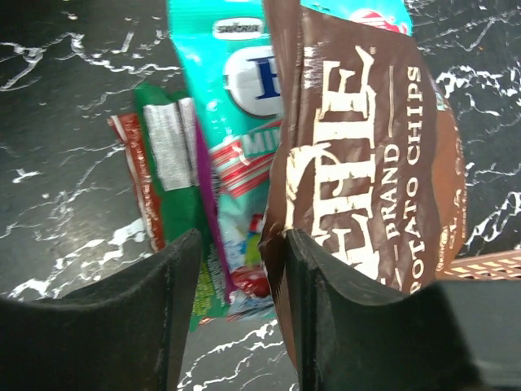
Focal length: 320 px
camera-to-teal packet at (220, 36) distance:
14 cm
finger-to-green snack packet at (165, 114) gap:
11 cm
